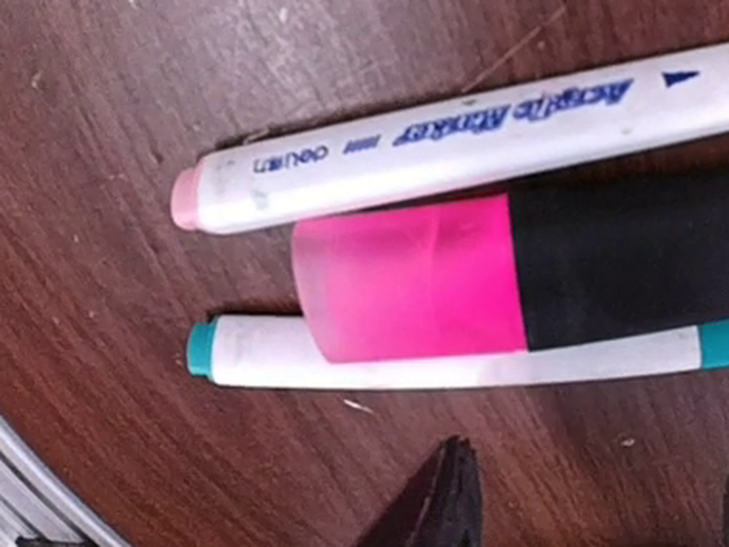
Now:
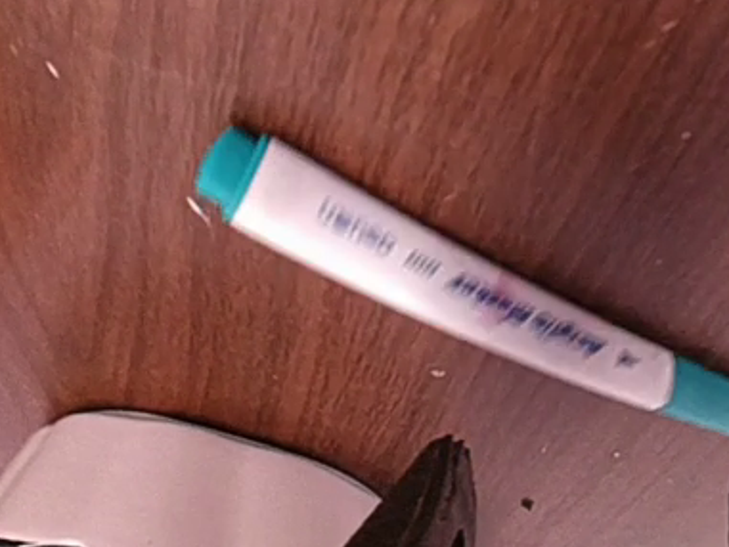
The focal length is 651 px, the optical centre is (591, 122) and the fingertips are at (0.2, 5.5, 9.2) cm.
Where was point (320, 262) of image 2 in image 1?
[436, 383]
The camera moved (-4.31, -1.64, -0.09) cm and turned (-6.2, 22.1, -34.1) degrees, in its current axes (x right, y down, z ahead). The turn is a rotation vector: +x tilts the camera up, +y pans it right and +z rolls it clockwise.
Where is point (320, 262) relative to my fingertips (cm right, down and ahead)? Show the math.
In image 1: (436, 383)
Lens distortion: noticeable, but triangulation still works here
With the camera's turn undone = (436, 383) rotated by (6.2, -22.1, 34.1) degrees = (17, 119)
Shift in x = 17 - 320 = -303 px
Pixels from centre = 17 - 591 = -574 px
Depth = (focal length * move right - pixels from centre * move ahead) / shift = (651 * (-4.31) - (-574) * (-0.09)) / (-303) = (-2805.81 - 51.66) / (-303) = -2857.47 / (-303) = 9.4 cm
Right of the camera ≈ -4.2 cm
Down from the camera ≈ 2.2 cm
From the fingertips = (right, down, depth) - fingertips = (-4.2, 2.2, 9.4) - (0.2, 5.5, 9.2) = (-4.4, -3.3, 0.2) cm
Between the fingers? no
